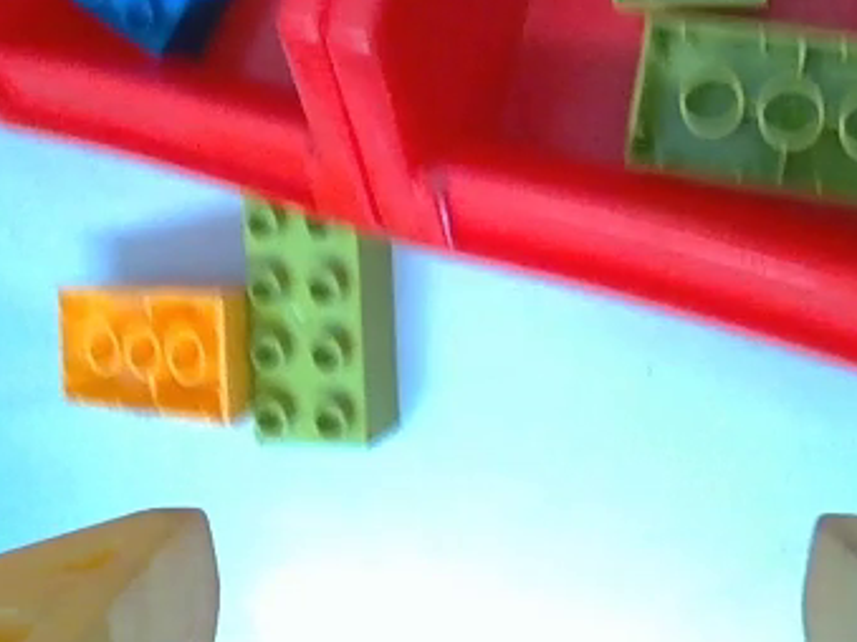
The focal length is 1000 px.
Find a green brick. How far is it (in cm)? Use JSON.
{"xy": [843, 117], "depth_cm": 19.5}
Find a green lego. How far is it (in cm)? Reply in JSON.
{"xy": [319, 279], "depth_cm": 23.9}
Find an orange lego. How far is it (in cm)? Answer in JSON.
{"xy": [145, 350], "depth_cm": 25.6}
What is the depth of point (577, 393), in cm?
24.1
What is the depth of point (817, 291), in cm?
18.2
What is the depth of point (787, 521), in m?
0.227
